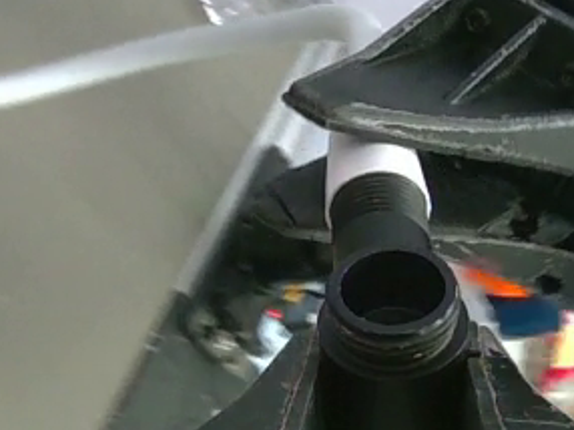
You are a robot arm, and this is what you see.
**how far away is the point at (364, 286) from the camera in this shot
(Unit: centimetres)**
12.6 cm from the camera.

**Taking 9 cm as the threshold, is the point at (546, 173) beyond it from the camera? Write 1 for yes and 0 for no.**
1

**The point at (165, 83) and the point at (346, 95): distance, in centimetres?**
They're about 44.0 cm apart.

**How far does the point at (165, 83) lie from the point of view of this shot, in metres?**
Approximately 0.587 m.

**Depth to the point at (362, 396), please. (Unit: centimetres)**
Around 12.0 cm.

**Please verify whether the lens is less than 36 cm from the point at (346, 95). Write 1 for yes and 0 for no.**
1

